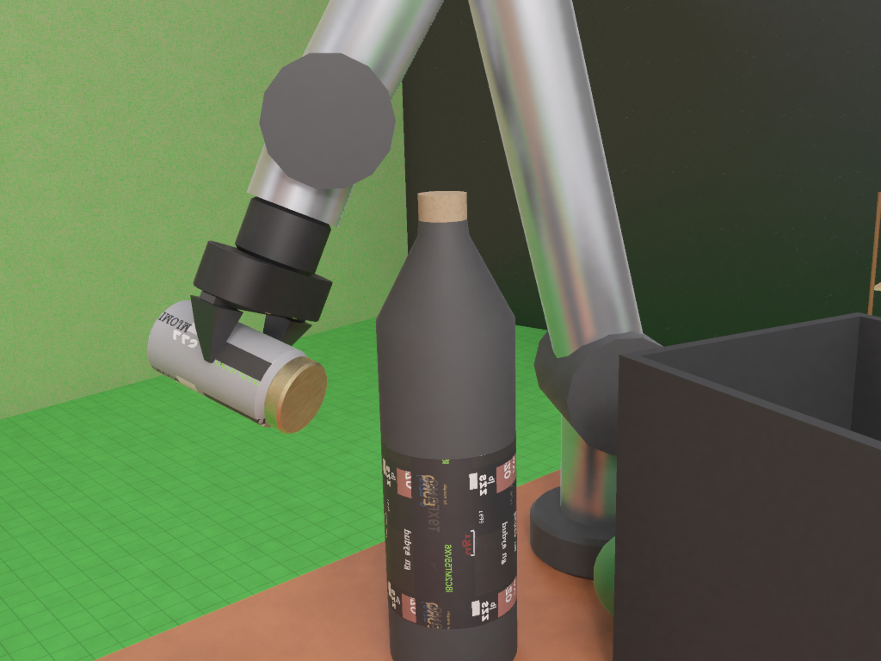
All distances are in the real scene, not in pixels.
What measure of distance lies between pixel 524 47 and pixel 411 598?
37.7 cm

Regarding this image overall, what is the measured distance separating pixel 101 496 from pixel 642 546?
7.019ft

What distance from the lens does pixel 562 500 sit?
2.503 feet

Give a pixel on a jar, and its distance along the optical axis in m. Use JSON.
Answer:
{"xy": [240, 371], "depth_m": 0.659}

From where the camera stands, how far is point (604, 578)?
2.121 ft

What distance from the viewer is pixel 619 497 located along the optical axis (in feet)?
1.841

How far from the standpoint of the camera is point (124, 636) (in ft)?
5.818

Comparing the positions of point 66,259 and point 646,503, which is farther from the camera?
point 66,259

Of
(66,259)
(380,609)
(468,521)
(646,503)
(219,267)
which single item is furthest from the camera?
(66,259)

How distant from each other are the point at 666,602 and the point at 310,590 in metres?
0.302

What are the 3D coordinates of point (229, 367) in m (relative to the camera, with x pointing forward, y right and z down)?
(0.663, -0.150, 0.027)

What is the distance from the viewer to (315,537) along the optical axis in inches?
84.88

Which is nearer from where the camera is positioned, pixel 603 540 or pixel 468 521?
pixel 468 521

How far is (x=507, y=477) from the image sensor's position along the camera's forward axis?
1.931ft

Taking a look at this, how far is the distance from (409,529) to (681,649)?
175 mm

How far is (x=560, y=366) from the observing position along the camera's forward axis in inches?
28.25

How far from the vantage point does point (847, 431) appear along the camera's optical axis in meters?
0.412

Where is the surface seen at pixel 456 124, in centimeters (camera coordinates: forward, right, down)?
(410.4, 7.0, -90.6)
